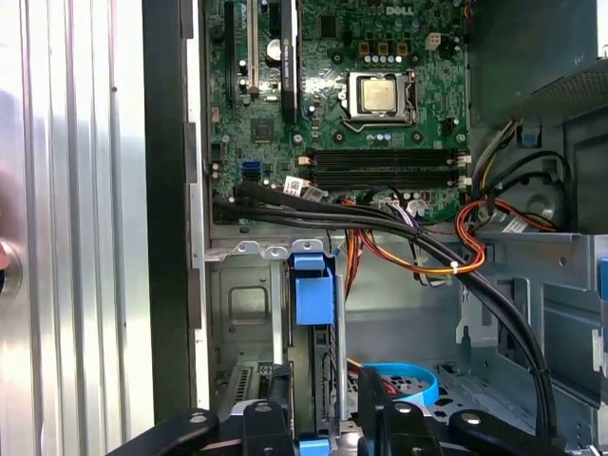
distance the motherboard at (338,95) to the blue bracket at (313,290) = 8 inches
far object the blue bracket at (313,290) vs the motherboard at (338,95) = the motherboard
